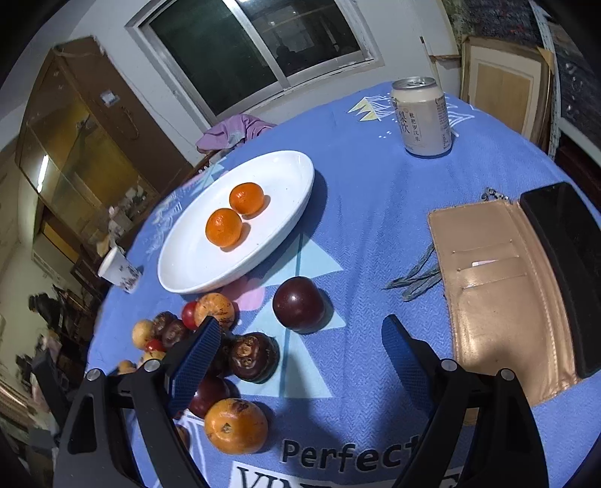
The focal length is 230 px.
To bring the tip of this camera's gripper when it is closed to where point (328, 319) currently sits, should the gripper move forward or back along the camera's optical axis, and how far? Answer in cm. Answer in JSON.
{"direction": "forward", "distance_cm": 4.2}

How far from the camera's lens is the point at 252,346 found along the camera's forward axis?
163 mm

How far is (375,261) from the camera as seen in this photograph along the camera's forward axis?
0.579 feet

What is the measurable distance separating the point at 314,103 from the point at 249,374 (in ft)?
4.49

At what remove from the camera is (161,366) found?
2.64 inches

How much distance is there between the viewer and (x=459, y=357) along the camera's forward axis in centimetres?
10.6

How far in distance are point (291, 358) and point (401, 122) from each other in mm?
267

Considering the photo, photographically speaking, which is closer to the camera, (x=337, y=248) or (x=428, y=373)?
(x=428, y=373)

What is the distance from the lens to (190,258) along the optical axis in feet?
1.02

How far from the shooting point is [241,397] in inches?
6.28

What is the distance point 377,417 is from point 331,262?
0.438ft

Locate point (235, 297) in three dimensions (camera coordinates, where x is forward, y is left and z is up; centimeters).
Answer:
(23.0, 6.9, -4.2)

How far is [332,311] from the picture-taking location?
0.571 feet

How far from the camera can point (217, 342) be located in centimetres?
10.6

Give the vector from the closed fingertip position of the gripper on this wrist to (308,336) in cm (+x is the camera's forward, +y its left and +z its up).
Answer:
(4.0, -0.4, -2.5)

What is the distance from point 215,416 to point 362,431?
0.10m

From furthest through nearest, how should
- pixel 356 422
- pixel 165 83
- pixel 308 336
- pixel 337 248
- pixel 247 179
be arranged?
1. pixel 165 83
2. pixel 247 179
3. pixel 337 248
4. pixel 308 336
5. pixel 356 422

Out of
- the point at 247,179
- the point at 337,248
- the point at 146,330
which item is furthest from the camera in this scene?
the point at 247,179

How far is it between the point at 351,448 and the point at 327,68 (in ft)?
5.03

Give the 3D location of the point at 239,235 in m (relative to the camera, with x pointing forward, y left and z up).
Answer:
(0.267, 0.075, 0.025)

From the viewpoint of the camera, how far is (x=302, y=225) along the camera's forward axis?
253 mm

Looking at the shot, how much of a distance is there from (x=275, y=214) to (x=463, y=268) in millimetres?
213

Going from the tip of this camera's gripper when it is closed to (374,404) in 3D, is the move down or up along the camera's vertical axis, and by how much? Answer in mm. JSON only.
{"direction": "down", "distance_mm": 53}

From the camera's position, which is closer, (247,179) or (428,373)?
(428,373)

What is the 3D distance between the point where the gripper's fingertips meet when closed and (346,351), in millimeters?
43

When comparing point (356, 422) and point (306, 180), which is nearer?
point (356, 422)

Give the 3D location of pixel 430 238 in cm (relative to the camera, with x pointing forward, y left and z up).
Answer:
(16.9, -10.5, 1.5)
